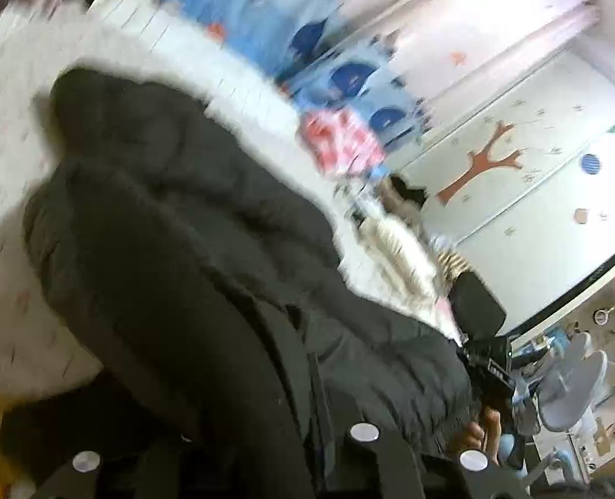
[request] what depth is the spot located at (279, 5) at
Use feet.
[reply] ~3.6ft
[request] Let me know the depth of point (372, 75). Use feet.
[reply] ~4.5ft
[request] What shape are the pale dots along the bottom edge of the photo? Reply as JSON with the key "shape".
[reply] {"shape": "round"}
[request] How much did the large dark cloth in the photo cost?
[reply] Can't tell from the photo.
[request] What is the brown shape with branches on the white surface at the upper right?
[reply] It looks like a tree decoration.
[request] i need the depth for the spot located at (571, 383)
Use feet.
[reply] ~3.0ft
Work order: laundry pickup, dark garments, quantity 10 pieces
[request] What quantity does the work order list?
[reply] 10 pieces
